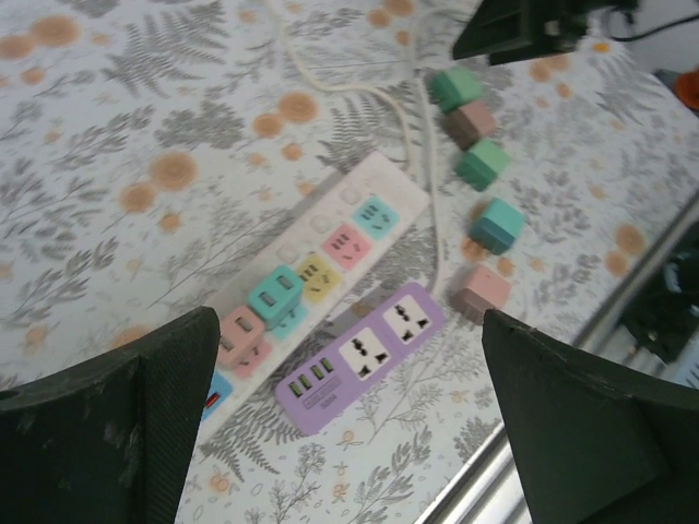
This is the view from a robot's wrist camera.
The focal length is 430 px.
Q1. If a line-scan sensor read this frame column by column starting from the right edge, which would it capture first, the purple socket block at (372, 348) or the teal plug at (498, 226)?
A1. The teal plug.

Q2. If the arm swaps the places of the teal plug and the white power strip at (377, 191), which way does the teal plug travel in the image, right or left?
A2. Left.

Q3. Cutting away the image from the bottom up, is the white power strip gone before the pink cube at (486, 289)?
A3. No.

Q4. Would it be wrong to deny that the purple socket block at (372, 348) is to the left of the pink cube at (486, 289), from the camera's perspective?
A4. Yes.

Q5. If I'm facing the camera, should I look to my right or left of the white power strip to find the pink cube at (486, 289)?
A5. Left.

